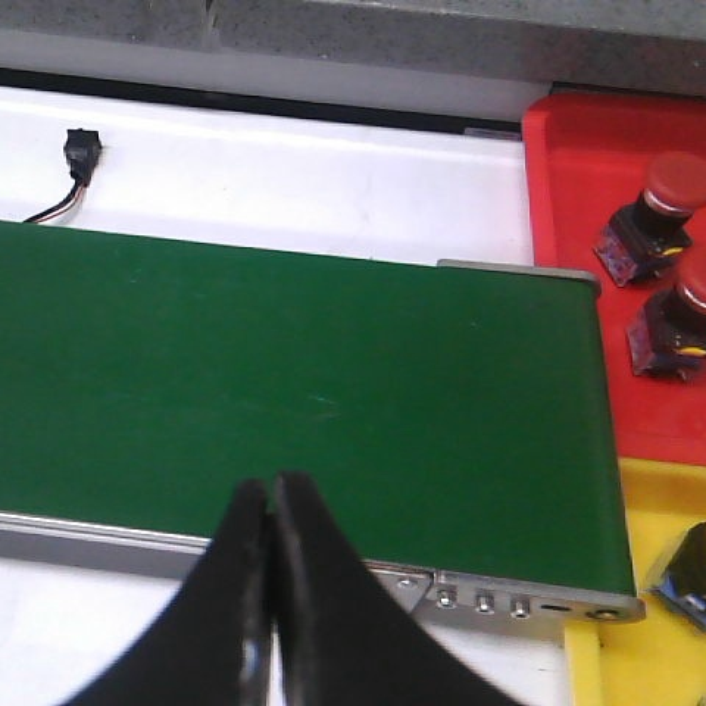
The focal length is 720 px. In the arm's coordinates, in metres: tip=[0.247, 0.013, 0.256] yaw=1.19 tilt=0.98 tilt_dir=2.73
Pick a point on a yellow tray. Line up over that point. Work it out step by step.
Yellow tray: pixel (653, 508)
Going straight down, the gripper lands: below the picture
Gap right in the picture ~ 0.190 m
Gap up in the picture ~ 0.096 m
Picture right, in the arm's axes = (cos(yaw), sin(yaw)) = (cos(1.19), sin(1.19)) = (0.372, 0.928)
Picture up, in the arm's axes = (-sin(yaw), cos(yaw)) = (-0.928, 0.372)
Move = gap right * picture right + gap up * picture up = 0.190 * (0.372, 0.928) + 0.096 * (-0.928, 0.372) = (-0.018, 0.212) m
Target = tip + move = (0.247, 0.013) + (-0.018, 0.212) = (0.229, 0.225) m
Length of the move = sqrt((-0.018)**2 + 0.212**2) = 0.213 m
Already lined up (within 0.02 m)? 0.213 >= 0.02, so no
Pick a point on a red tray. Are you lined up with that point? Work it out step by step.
Red tray: pixel (568, 191)
Going straight down, the gripper lands: below the picture
Gap right in the picture ~ 0.199 m
Gap up in the picture ~ 0.307 m
Picture right, in the arm's axes = (cos(yaw), sin(yaw)) = (cos(1.19), sin(1.19)) = (0.372, 0.928)
Picture up, in the arm's axes = (-sin(yaw), cos(yaw)) = (-0.928, 0.372)
Move = gap right * picture right + gap up * picture up = 0.199 * (0.372, 0.928) + 0.307 * (-0.928, 0.372) = (-0.211, 0.299) m
Target = tip + move = (0.247, 0.013) + (-0.211, 0.299) = (0.036, 0.312) m
Length of the move = sqrt((-0.211)**2 + 0.299**2) = 0.366 m
Lined up (within 0.02 m)? 0.366 >= 0.02, so no
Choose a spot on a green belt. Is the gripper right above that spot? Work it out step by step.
Green belt: pixel (197, 383)
Going straight down, the gripper lands: below the picture
Gap right in the picture ~ -0.030 m
Gap up in the picture ~ 0.129 m
Picture right, in the arm's axes = (cos(yaw), sin(yaw)) = (cos(1.19), sin(1.19)) = (0.372, 0.928)
Picture up, in the arm's axes = (-sin(yaw), cos(yaw)) = (-0.928, 0.372)
Move = gap right * picture right + gap up * picture up = -0.030 * (0.372, 0.928) + 0.129 * (-0.928, 0.372) = (-0.131, 0.020) m
Target = tip + move = (0.247, 0.013) + (-0.131, 0.020) = (0.116, 0.033) m
Length of the move = sqrt((-0.131)**2 + 0.020**2) = 0.133 m
Lined up (within 0.02 m)? 0.133 >= 0.02, so no
